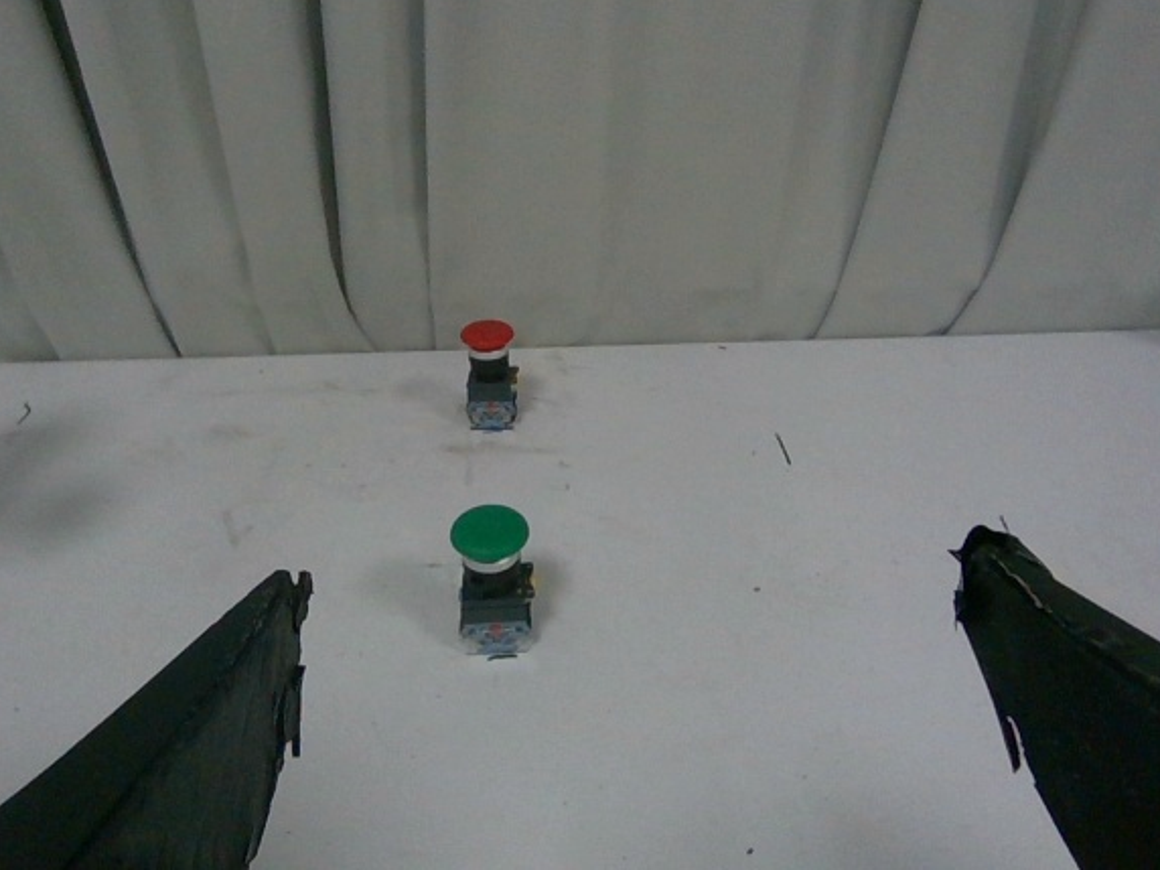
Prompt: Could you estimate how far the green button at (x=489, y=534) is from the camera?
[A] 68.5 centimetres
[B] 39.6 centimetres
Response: B

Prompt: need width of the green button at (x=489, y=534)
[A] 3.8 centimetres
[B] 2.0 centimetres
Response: A

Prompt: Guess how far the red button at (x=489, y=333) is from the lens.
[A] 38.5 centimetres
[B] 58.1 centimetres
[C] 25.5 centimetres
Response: B

